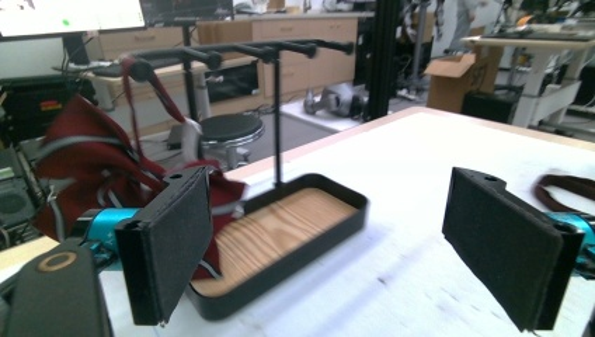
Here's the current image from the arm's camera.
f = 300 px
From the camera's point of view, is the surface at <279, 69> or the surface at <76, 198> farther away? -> the surface at <279, 69>
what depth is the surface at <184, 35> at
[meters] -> around 1.78 m
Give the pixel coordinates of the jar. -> can't see any jar
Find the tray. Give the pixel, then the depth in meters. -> <281, 229>, 0.32 m
